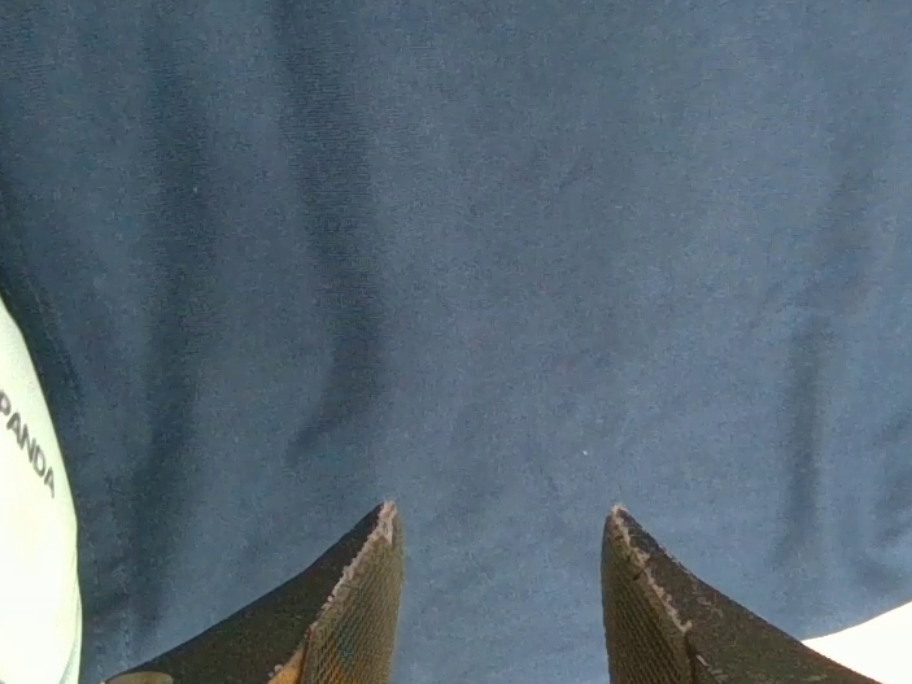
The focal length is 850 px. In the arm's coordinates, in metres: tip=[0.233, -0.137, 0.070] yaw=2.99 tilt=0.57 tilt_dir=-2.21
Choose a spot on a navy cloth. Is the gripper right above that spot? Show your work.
Navy cloth: at (788, 243)
Going straight down, the gripper lands at: (425, 402)
Gap right in the picture ~ 0.096 m
Gap up in the picture ~ 0.035 m
Picture right, in the arm's axes = (cos(yaw), sin(yaw)) = (cos(2.99), sin(2.99)) = (-0.989, 0.151)
Picture up, in the arm's axes = (-sin(yaw), cos(yaw)) = (-0.151, -0.989)
Move = gap right * picture right + gap up * picture up = 0.096 * (-0.989, 0.151) + 0.035 * (-0.151, -0.989) = (-0.100, -0.020) m
Goal = tip + move = (0.233, -0.137) + (-0.100, -0.020) = (0.133, -0.157) m
Length of the move = sqrt((-0.100)**2 + (-0.020)**2) = 0.102 m
Lined up (within 0.02 m)? 0.102 >= 0.02, so no
